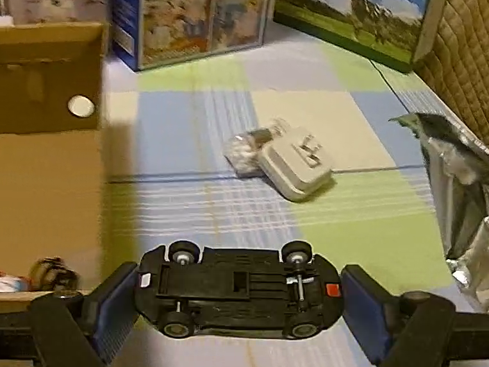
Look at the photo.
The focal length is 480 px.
**Question:** What is the real-world size of the small black toy car at its longest? Answer in a sentence.
**Answer:** Based on the photo, the length of the small black toy car is estimated at 2.2 inches.

**Question:** Depth reading at the cardboard box at (11, 85)? Answer in a sentence.
**Answer:** The estimated depth of the cardboard box at (11, 85) from the camera is 18.0 inches.

